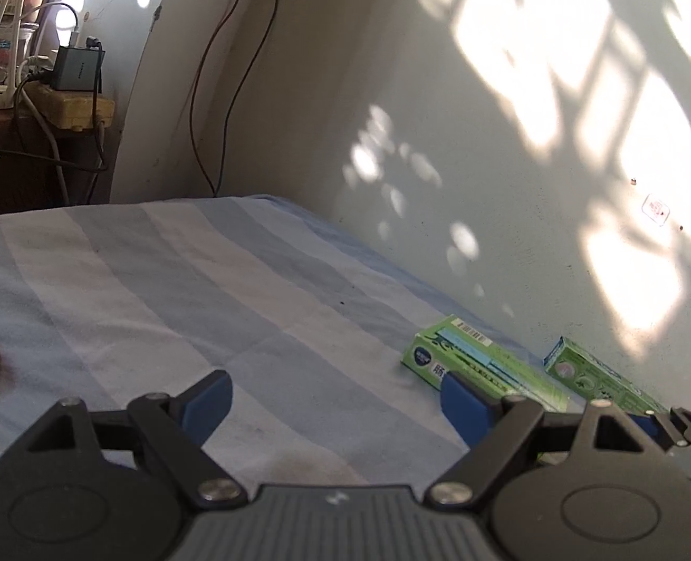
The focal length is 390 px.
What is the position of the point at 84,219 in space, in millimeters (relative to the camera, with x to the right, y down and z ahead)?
(-201, -48, 253)

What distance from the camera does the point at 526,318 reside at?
0.413 metres

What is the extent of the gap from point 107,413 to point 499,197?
1.328 ft

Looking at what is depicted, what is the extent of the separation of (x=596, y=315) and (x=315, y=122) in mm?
406

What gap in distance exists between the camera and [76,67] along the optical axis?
32.5 cm

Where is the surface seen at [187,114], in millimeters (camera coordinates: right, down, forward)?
(-219, -233, 484)

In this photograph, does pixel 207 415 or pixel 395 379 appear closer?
pixel 207 415

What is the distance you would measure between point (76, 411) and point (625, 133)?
18.51 inches

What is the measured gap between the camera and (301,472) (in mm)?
163

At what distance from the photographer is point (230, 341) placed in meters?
0.222

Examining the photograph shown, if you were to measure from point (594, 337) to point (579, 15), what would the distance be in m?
0.361

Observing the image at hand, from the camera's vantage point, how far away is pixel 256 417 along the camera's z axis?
182mm

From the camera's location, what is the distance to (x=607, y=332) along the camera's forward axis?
0.373m

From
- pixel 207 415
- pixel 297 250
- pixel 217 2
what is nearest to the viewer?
pixel 207 415

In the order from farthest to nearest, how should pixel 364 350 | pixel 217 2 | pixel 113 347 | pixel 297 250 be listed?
pixel 217 2
pixel 297 250
pixel 364 350
pixel 113 347

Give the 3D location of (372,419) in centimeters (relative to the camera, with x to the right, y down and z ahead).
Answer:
(1.5, 7.9, 21.3)

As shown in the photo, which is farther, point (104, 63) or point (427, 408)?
point (104, 63)

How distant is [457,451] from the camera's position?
215 millimetres

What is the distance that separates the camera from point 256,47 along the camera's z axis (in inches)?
18.15

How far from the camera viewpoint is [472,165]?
0.399 meters

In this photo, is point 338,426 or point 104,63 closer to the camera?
point 338,426

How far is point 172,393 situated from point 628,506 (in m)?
0.182

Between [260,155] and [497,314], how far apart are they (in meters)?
0.365
